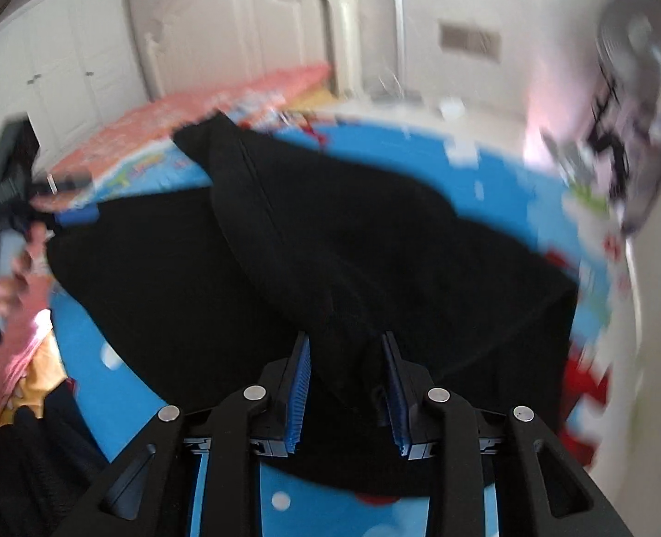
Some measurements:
**Measure how much further back the surface at 262,107 is relative to the surface at 121,400. (in centimeters) Digits only.**
45.0

**Is the separation between the surface at 298,43 and the camera under 30 centimetres?**
No.

**Camera-to-surface at 183,68 range, in centimeters? Digits only.**
110.4

